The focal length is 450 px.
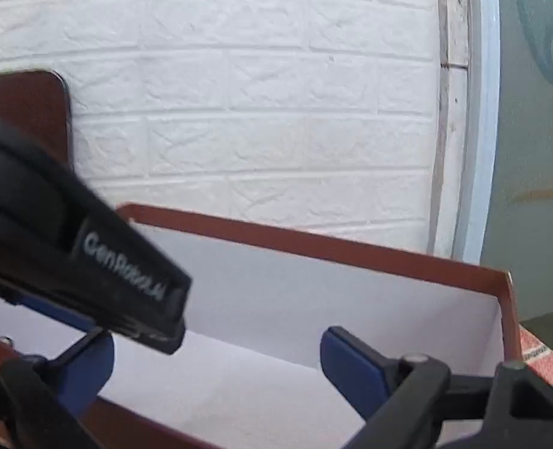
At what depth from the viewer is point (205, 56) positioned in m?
0.48

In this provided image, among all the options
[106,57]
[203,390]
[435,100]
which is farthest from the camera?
[435,100]

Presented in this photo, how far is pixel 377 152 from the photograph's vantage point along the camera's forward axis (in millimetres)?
577

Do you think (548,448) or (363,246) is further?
(363,246)

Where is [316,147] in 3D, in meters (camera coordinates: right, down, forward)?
(0.051, -0.096, 0.551)

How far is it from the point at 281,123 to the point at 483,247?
37.3cm

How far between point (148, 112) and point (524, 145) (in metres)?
0.55

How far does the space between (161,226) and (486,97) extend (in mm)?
474

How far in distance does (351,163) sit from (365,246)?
30.6 cm

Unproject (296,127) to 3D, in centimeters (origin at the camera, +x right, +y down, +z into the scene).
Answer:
(2.6, -11.8, 53.7)

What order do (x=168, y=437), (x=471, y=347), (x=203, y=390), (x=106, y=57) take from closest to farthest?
(x=168, y=437), (x=471, y=347), (x=203, y=390), (x=106, y=57)

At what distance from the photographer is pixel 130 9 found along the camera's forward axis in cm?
44.2

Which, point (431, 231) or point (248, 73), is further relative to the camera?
point (431, 231)

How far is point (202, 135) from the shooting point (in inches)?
20.02

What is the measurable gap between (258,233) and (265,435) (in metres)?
0.14

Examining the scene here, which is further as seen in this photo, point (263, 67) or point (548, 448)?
point (263, 67)

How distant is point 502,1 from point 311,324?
55.7cm

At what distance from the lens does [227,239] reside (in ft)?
1.04

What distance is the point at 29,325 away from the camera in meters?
0.25

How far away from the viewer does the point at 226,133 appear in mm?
515

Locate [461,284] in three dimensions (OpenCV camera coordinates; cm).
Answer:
(11.5, 3.6, 25.7)

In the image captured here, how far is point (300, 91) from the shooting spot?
52.6cm

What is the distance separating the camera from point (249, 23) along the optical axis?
0.48 metres
